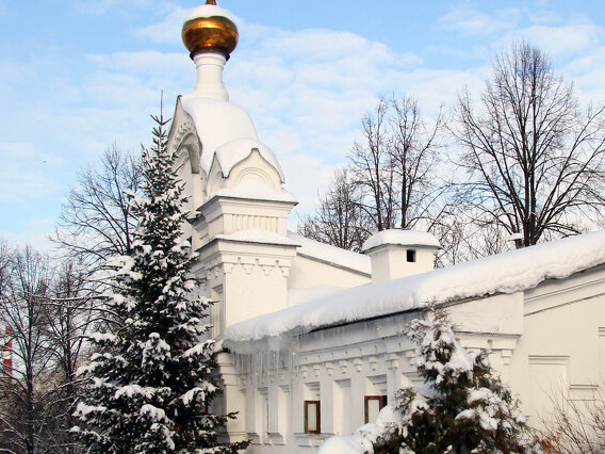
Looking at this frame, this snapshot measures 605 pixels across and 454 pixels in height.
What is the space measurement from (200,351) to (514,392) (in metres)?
5.33

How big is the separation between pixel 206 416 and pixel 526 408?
5567mm

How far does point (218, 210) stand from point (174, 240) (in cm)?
205

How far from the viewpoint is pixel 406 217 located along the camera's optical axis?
97.2 ft

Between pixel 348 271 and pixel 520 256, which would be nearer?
pixel 520 256

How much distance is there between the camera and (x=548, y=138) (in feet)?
83.9

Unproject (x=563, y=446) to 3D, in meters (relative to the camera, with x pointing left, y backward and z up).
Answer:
(-2.62, -8.45, -2.20)

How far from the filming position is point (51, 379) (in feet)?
96.2

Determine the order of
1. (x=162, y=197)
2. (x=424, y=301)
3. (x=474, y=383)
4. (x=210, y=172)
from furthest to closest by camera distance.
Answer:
(x=210, y=172), (x=162, y=197), (x=424, y=301), (x=474, y=383)

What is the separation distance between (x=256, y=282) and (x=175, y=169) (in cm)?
242

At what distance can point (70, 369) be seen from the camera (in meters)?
27.6

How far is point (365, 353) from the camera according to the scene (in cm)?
1051

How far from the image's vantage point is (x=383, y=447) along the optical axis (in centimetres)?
686

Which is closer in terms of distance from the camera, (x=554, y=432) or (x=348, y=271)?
(x=554, y=432)

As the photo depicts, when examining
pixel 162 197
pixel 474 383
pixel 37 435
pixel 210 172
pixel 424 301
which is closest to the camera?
pixel 474 383

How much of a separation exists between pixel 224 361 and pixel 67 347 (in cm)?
1434

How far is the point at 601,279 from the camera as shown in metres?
9.66

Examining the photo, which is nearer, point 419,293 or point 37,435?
point 419,293

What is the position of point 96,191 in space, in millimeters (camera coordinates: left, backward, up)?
(6648, -29738, 1127)

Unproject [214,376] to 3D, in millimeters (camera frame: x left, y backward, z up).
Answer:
(1455, -14811, -2512)

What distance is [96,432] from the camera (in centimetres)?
1250

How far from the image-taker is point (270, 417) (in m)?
13.4

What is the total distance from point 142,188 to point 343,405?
16.4 feet
